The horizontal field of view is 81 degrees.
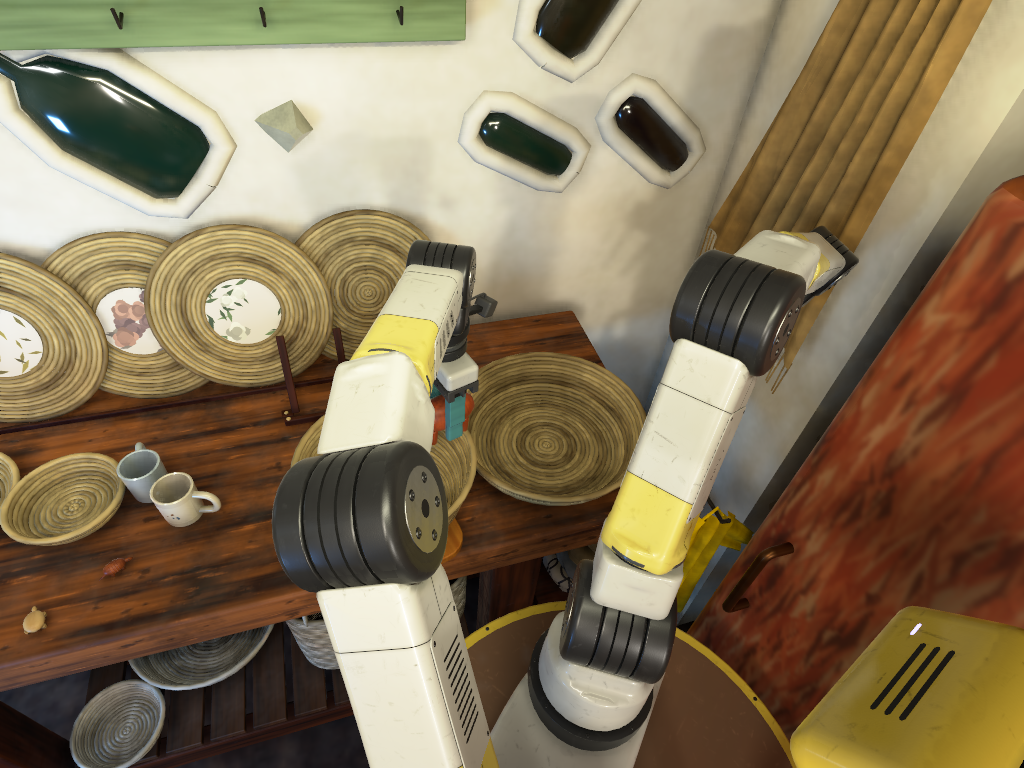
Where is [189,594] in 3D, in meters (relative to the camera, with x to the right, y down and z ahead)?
(-0.479, 0.312, 0.894)

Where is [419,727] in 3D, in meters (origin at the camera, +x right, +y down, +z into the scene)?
(-0.067, 0.250, 0.438)

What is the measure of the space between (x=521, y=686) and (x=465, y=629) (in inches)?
27.86

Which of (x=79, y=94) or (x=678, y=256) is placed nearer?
(x=79, y=94)

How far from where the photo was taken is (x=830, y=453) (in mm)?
754

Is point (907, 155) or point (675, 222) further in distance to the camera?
point (675, 222)

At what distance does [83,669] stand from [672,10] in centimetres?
137.9

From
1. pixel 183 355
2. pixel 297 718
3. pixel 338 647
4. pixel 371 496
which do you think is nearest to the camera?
pixel 371 496

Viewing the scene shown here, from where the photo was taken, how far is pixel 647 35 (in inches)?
40.54

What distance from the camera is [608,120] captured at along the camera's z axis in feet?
3.627

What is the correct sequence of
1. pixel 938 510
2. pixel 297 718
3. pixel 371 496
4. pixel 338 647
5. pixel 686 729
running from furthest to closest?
pixel 297 718 > pixel 686 729 > pixel 938 510 > pixel 338 647 > pixel 371 496

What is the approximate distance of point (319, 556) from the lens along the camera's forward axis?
1.345ft

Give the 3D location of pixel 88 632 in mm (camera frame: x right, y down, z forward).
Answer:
(-595, 349, 847)

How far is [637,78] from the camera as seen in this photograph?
1.071 m

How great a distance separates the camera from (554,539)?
1.023 m

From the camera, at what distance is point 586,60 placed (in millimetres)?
1017

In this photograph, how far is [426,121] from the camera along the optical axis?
1.023m

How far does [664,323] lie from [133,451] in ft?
3.984

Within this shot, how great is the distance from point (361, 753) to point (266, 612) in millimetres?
891

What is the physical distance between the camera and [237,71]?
2.919 ft

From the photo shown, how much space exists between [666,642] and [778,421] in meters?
0.721

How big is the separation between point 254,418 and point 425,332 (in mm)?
721
